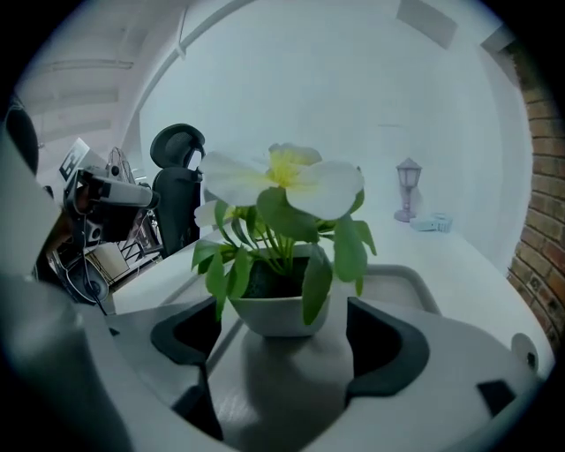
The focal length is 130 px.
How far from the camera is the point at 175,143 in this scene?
33.3 cm

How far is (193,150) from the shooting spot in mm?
429

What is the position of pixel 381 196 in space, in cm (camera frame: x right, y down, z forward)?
(34.5, -10.9, 39.7)

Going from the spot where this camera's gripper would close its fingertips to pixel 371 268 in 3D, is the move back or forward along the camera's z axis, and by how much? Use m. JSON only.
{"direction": "forward", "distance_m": 0.058}

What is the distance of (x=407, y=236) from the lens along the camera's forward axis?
0.845ft

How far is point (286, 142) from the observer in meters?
0.46

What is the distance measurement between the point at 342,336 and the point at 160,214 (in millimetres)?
421

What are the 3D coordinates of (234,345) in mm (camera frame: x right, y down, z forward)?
(-45, 109, 95)

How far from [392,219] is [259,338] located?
473mm

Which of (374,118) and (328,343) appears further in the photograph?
(374,118)

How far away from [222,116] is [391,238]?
0.82m

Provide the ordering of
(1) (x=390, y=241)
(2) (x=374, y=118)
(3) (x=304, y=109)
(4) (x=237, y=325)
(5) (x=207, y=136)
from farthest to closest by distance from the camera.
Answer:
(5) (x=207, y=136) > (3) (x=304, y=109) > (2) (x=374, y=118) > (1) (x=390, y=241) > (4) (x=237, y=325)

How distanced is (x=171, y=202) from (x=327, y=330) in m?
0.43

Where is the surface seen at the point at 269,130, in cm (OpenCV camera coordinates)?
(-5.2, -38.8, 46.0)

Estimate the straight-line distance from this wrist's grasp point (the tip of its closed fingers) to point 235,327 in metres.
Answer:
0.07

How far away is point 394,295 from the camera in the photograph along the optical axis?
11.8cm

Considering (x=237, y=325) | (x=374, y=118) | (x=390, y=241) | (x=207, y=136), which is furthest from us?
(x=207, y=136)

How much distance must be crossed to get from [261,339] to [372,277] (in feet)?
0.51

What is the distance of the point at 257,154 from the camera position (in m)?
0.52

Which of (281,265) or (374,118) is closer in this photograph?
(281,265)

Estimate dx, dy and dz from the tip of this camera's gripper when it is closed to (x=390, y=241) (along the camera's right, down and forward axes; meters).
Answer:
(0.252, -0.022, 0.147)

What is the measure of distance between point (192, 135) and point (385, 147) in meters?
0.67

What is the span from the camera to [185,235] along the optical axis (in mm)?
493

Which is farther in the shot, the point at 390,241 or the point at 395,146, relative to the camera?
the point at 395,146

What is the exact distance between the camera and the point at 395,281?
5.29 inches

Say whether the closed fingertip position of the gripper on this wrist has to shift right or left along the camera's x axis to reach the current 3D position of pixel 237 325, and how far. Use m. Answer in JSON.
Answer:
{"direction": "left", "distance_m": 0.040}

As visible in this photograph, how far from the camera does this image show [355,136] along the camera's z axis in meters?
0.36
